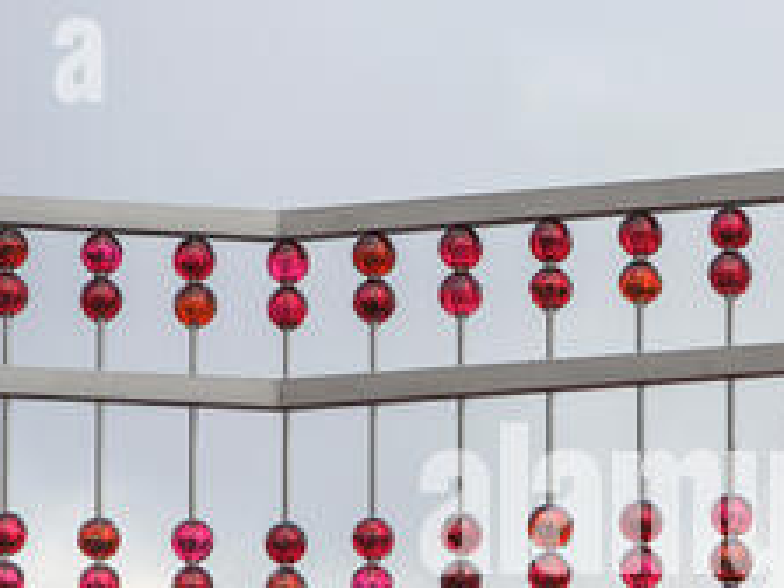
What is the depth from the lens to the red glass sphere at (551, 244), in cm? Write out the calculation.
Edges: (551, 219), (551, 264)
Real size across the view ≈ 16.9 cm
Size in pixels = 264 - 219 = 45 px
Focal length ≈ 5090 px
Depth = focal length · real size / size in pixels = 5090 · 16.9 / 45 = 1911.6 cm
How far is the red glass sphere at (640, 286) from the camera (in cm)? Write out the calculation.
Edges: (640, 259), (640, 308)
Real size across the view ≈ 18.1 cm
Size in pixels = 308 - 259 = 49 px
Depth = focal length · real size / size in pixels = 5090 · 18.1 / 49 = 1880.2 cm
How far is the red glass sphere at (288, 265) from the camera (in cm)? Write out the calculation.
Edges: (288, 240), (288, 285)
Real size across the view ≈ 17.4 cm
Size in pixels = 285 - 240 = 45 px
Depth = focal length · real size / size in pixels = 5090 · 17.4 / 45 = 1968.1 cm
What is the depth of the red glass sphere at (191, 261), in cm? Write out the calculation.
Edges: (193, 236), (193, 282)
Real size across the view ≈ 17.6 cm
Size in pixels = 282 - 236 = 46 px
Depth = focal length · real size / size in pixels = 5090 · 17.6 / 46 = 1947.5 cm
